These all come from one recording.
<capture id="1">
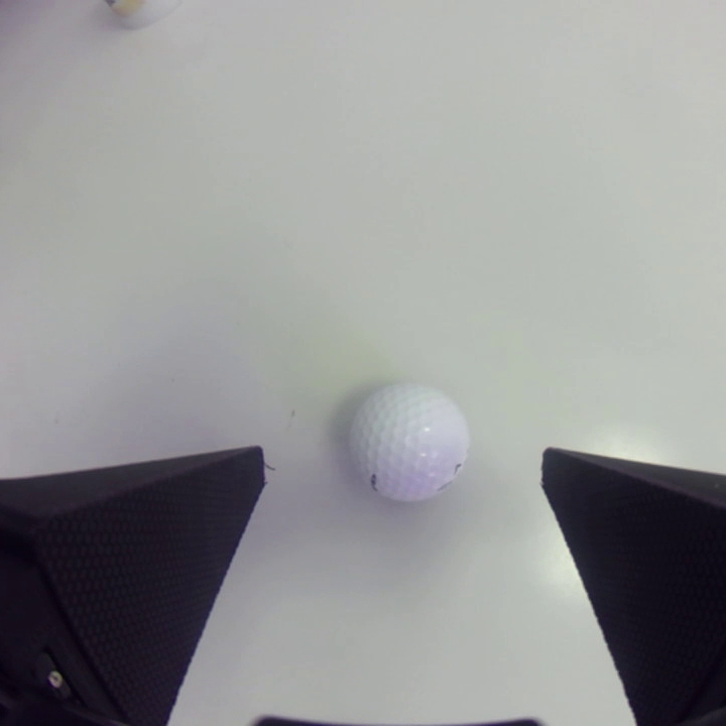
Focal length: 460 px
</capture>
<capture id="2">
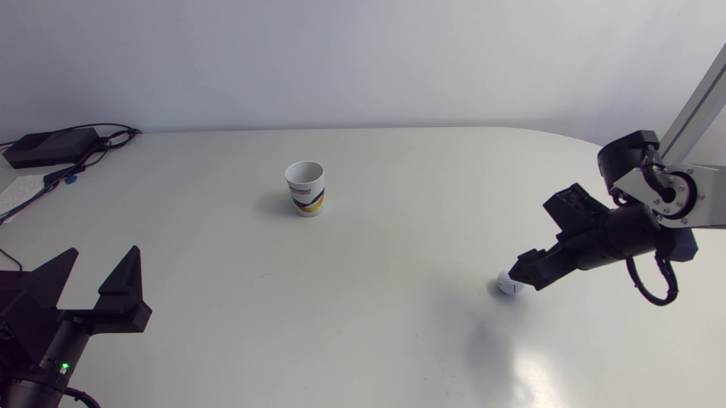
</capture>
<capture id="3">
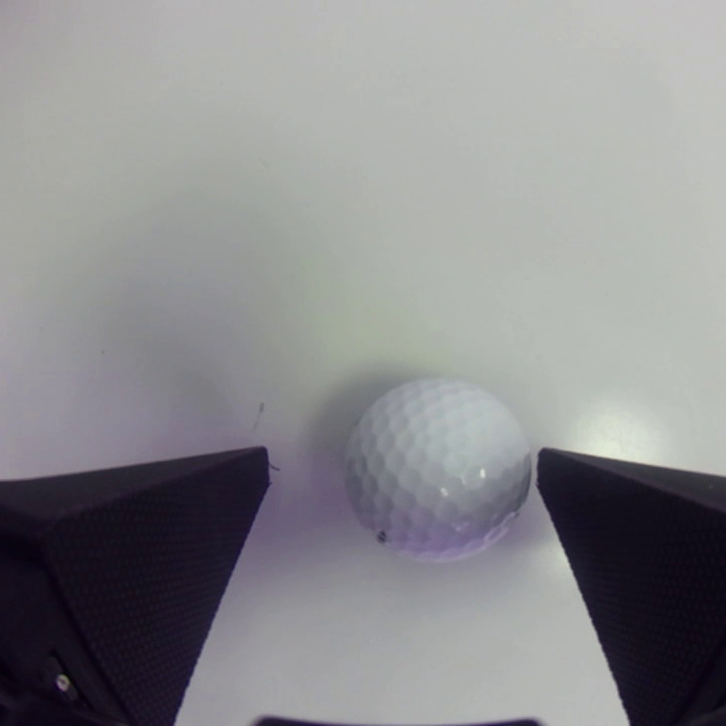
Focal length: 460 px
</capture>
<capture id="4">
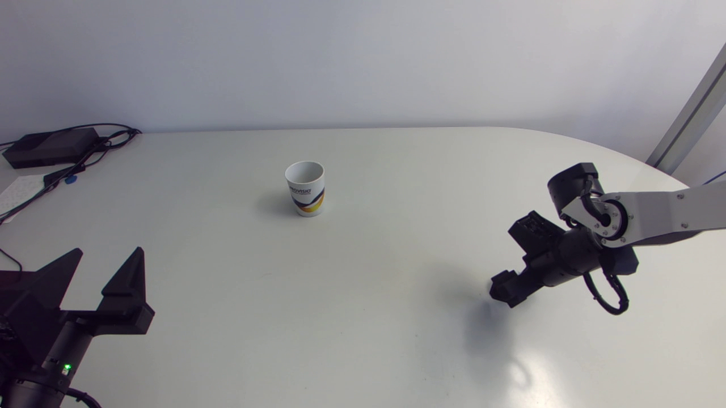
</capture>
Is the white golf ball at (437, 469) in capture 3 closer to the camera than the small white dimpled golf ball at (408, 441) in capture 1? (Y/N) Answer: Y
